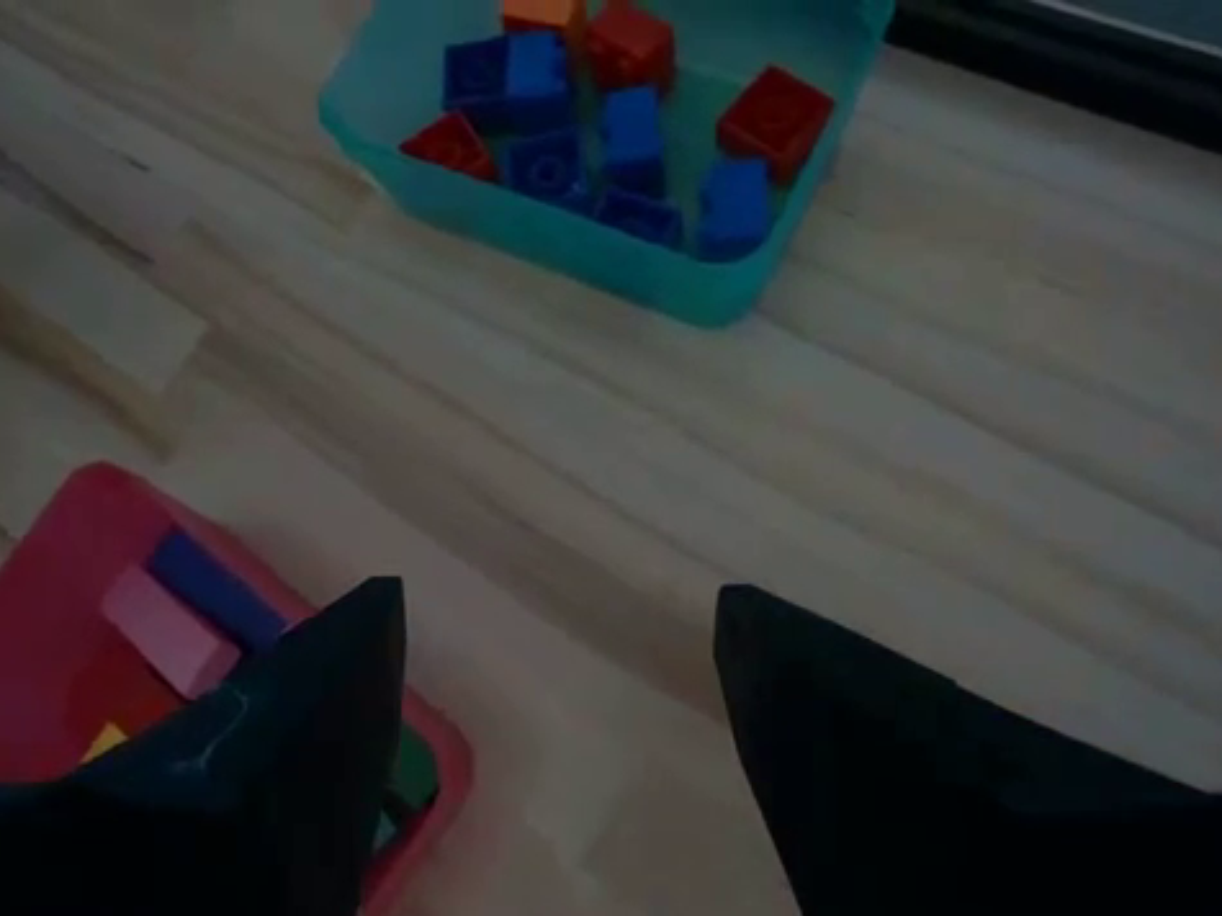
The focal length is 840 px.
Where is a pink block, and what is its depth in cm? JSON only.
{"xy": [189, 654], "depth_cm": 31.4}
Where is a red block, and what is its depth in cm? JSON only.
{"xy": [773, 124], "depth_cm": 32.2}
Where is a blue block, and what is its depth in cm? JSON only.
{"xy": [183, 567], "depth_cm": 34.0}
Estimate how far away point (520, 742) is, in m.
0.31
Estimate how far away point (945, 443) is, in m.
0.30
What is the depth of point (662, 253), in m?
0.27
